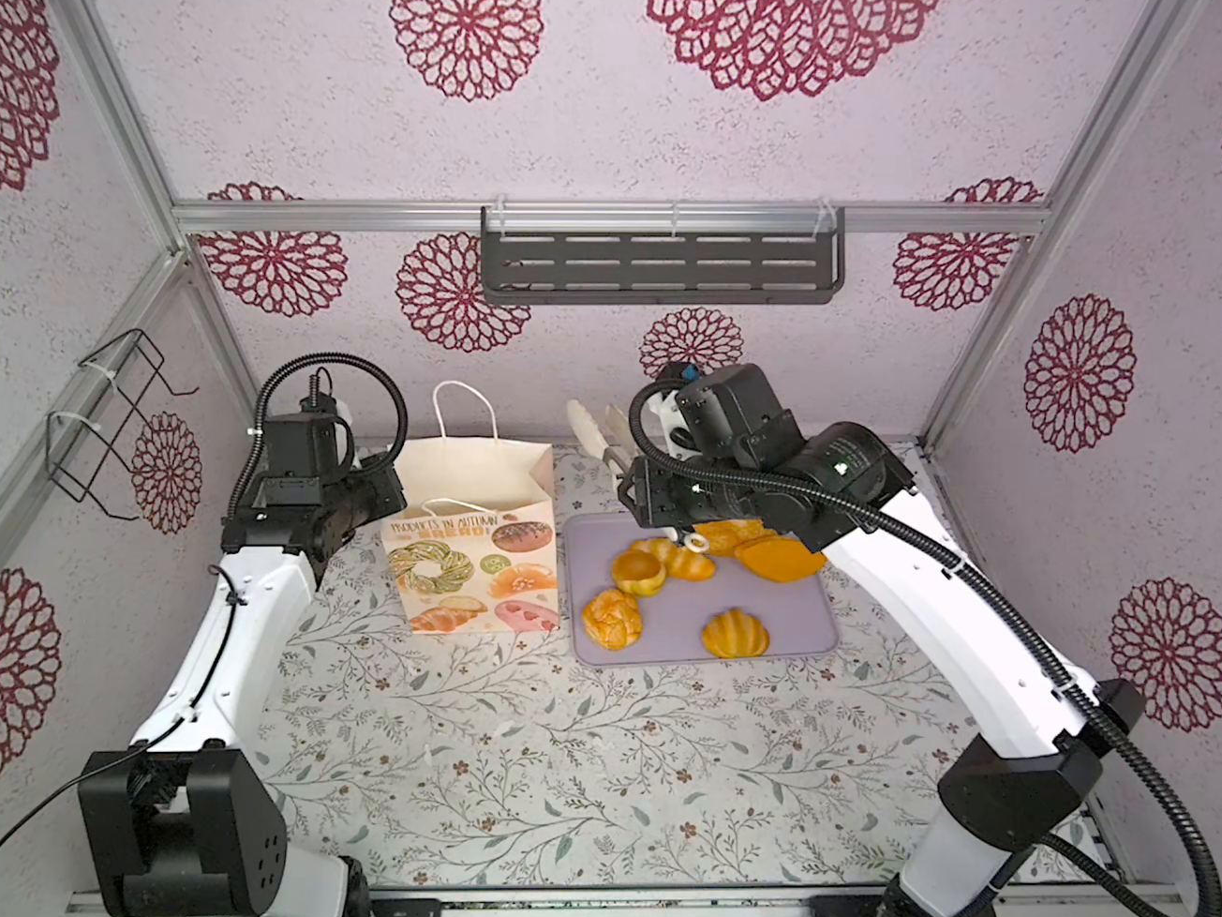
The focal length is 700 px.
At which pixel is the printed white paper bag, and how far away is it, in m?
(470, 548), 0.865 m
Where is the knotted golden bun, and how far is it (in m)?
(613, 619), 0.967 m
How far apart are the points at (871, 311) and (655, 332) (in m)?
0.337
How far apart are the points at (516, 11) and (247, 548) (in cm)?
65.6
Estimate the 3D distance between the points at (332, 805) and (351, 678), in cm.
16.9
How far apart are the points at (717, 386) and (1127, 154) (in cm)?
76.4
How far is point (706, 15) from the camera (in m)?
0.783
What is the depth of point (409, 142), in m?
0.888
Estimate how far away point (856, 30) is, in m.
0.796
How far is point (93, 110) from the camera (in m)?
0.818
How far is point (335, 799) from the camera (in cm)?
85.5
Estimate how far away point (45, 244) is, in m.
0.748
